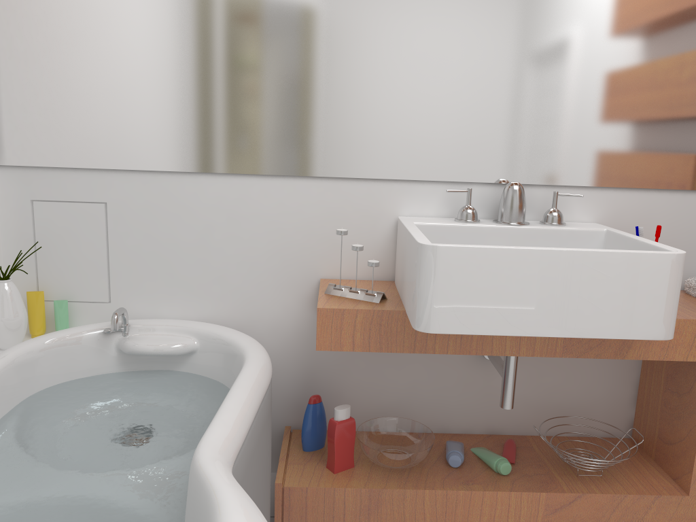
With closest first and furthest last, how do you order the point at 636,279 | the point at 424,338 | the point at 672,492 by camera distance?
the point at 636,279, the point at 424,338, the point at 672,492

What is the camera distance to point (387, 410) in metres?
2.09

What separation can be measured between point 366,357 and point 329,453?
1.17 ft

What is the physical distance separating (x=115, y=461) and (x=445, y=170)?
125cm

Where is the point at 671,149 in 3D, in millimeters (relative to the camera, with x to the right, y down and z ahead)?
(1031, -357, 1923)

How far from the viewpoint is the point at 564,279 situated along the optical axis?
1.44 metres

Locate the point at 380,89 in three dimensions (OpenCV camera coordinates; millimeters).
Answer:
(100, -532, 1870)

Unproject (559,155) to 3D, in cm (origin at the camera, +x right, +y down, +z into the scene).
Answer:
(67, -33, 192)

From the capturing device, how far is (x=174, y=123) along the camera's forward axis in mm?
1879

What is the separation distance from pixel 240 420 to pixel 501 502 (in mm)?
898

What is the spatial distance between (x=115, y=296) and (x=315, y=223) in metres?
0.71

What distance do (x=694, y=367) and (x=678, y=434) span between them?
0.23 metres

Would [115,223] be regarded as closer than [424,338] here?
No

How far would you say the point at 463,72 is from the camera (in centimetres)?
186

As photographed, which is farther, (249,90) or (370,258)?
(370,258)

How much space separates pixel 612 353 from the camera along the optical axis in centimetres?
168

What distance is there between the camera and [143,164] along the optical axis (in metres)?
1.90

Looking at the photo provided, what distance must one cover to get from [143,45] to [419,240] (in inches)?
41.7

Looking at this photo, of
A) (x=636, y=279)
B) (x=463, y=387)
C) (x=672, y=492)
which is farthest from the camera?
(x=463, y=387)

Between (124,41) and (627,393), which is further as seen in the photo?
(627,393)

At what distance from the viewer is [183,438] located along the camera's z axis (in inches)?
57.7

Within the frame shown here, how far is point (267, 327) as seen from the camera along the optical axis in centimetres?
202

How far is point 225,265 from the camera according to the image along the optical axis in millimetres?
1979
